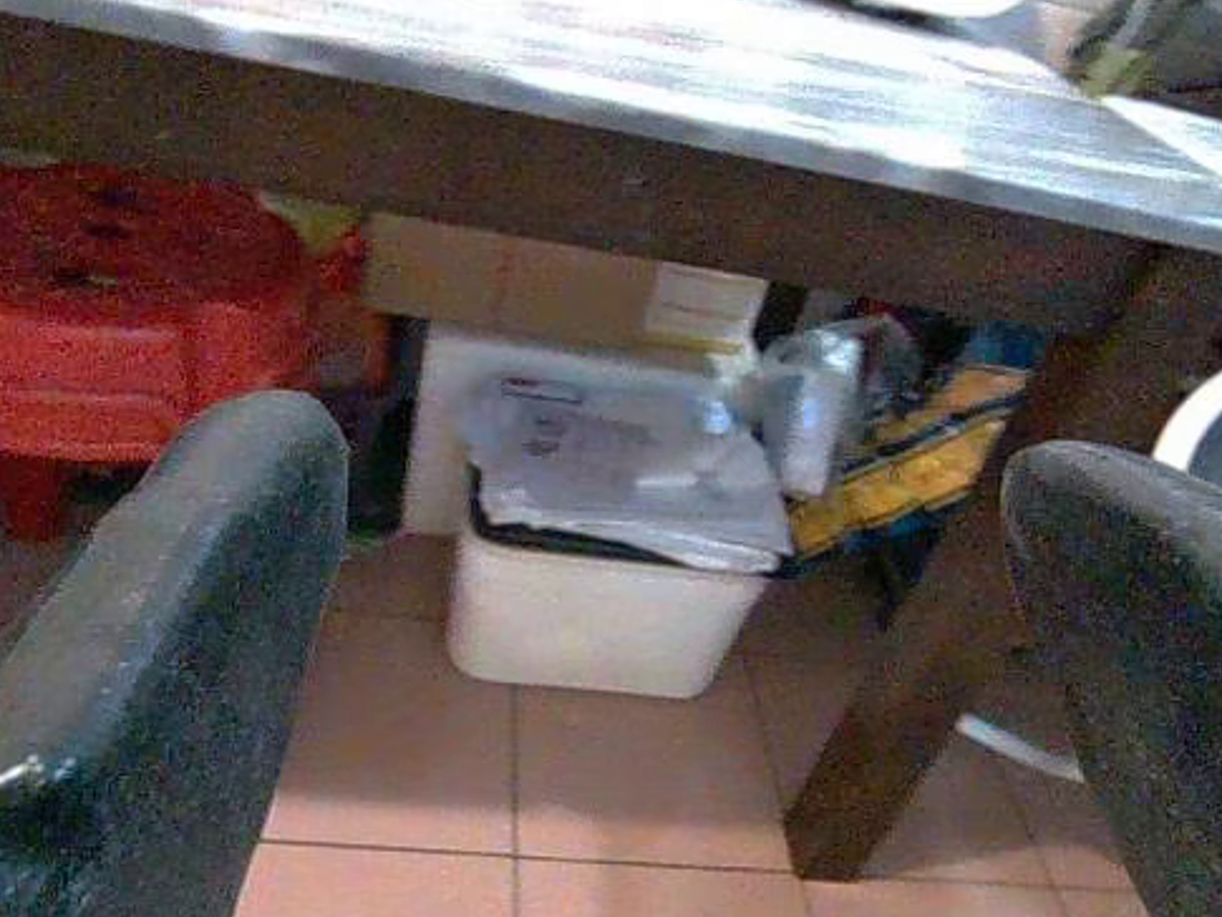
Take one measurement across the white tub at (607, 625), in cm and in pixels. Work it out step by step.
Real size ≈ 28.9 cm
Edges: (448, 595), (727, 649)
Size in the image = √((727 − 448)² + (649 − 595)²) = 284 px
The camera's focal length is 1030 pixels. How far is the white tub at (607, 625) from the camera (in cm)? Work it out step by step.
Depth = focal length × real size ÷ size in the image = 1030 × 28.9 ÷ 284 = 104.8 cm
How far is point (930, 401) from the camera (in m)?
1.019
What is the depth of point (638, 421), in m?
1.055
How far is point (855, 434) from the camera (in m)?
1.096
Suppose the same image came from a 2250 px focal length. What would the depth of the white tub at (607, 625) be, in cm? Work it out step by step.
Depth = focal length × real size ÷ size in the image = 2250 × 28.9 ÷ 284 = 229.0 cm
